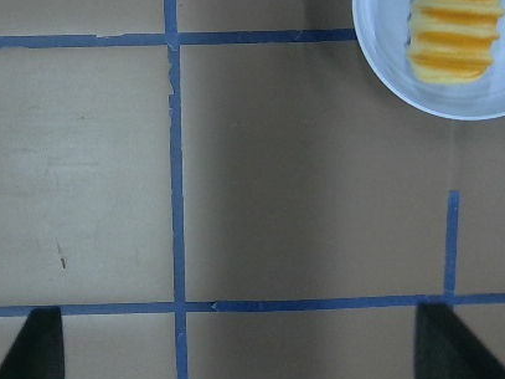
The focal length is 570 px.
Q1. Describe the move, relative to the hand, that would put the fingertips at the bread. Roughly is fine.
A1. Right: 186 mm, up: 104 mm, forward: 280 mm

